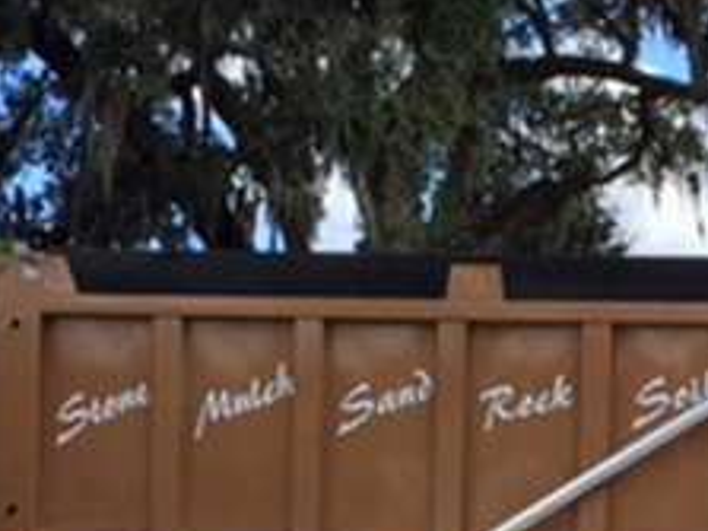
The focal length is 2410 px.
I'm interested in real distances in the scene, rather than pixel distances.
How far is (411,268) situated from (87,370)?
1614 millimetres

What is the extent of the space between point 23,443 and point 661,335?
3.08 meters

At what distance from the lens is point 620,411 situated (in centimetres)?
1100

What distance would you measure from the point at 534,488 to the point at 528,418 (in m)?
0.33

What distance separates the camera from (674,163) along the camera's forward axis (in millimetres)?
30132

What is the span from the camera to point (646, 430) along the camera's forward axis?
36.0ft

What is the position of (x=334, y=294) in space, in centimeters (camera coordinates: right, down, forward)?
(-9, 14, 1142)

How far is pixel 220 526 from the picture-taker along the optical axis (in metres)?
11.5

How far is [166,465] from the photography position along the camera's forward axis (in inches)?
453

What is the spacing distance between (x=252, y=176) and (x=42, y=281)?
12.6 m

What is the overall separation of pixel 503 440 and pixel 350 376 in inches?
30.6

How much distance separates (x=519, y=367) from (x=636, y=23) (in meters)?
17.8

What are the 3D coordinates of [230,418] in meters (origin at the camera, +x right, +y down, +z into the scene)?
(-0.58, 0.72, 11.44)

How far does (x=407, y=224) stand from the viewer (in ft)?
81.2

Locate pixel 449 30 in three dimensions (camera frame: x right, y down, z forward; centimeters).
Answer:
(90, -221, 2290)

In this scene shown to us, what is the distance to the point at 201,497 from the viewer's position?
1149cm

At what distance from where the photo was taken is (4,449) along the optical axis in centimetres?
1165

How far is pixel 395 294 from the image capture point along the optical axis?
11.3 m
